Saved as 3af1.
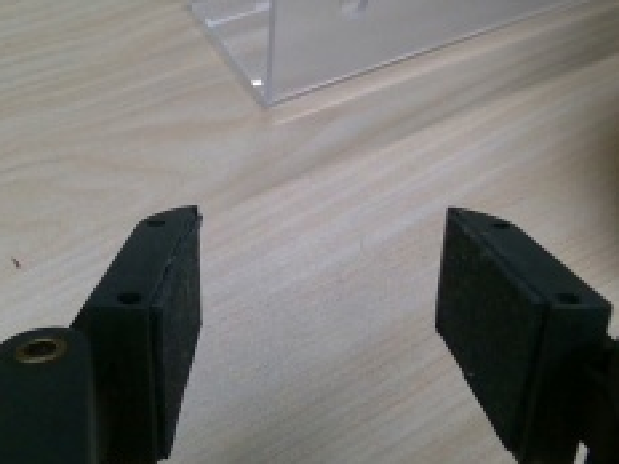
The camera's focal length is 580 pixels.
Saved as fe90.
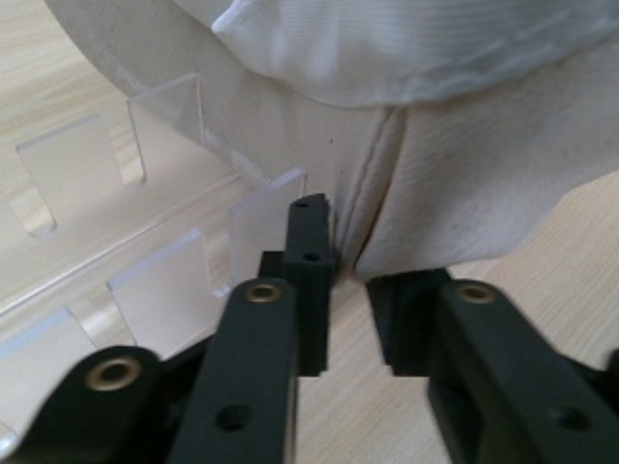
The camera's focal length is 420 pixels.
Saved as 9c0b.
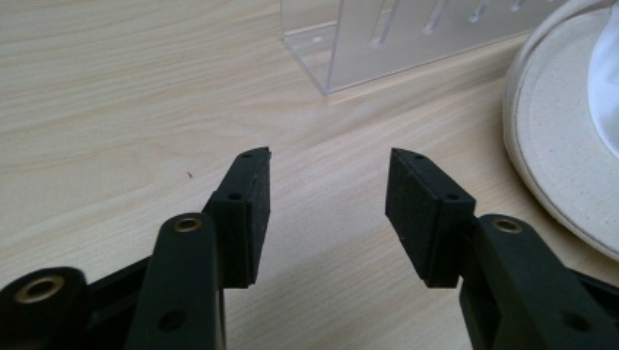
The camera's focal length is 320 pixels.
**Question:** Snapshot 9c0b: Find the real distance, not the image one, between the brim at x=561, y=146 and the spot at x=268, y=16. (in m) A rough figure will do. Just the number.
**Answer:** 0.20

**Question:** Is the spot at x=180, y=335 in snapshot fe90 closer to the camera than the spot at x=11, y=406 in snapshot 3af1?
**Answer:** no

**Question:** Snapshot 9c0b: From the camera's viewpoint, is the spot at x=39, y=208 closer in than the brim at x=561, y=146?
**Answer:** yes

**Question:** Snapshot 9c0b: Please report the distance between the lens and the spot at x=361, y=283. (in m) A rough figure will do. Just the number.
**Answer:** 0.13

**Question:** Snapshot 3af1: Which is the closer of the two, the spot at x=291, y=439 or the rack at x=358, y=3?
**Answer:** spot at x=291, y=439

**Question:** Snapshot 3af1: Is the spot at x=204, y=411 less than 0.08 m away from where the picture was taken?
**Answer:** no

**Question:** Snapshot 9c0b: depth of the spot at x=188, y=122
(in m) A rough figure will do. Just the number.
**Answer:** 0.17

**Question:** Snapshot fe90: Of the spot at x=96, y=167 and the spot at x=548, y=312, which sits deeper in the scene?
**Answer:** spot at x=548, y=312

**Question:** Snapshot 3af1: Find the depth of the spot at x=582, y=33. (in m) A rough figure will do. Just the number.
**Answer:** 0.24

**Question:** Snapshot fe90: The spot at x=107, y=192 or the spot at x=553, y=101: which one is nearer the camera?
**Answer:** spot at x=553, y=101

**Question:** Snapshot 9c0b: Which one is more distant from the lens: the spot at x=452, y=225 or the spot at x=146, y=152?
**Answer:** spot at x=146, y=152

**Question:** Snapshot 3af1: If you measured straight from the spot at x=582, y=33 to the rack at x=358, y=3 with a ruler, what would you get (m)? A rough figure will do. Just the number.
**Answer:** 0.11

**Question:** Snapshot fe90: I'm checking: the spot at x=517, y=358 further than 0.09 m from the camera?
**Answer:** no

